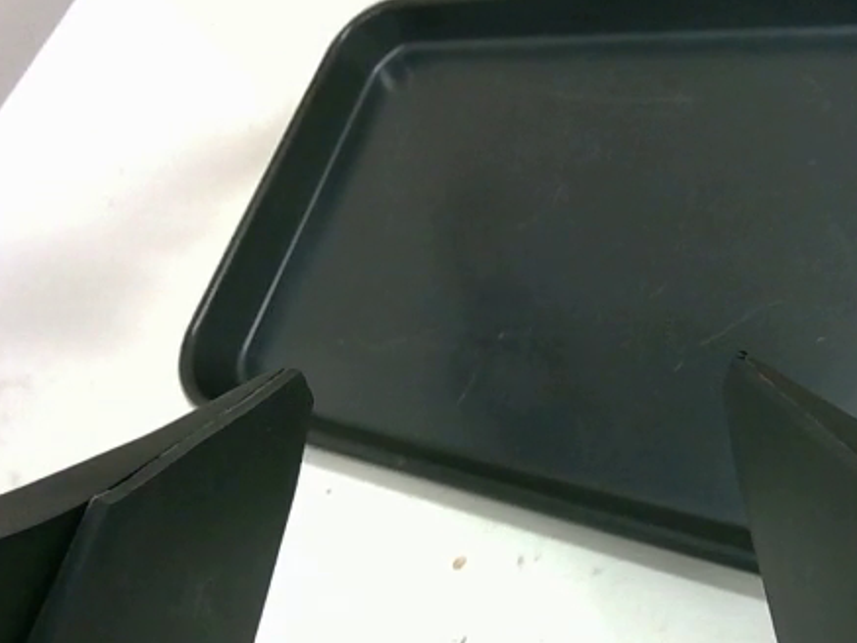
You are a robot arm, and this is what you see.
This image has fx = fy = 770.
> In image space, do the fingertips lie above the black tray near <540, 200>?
No.
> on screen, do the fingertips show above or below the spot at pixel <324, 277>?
In the image, the fingertips are below the spot at pixel <324, 277>.
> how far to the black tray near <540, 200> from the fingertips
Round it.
Estimated at 0.21m.
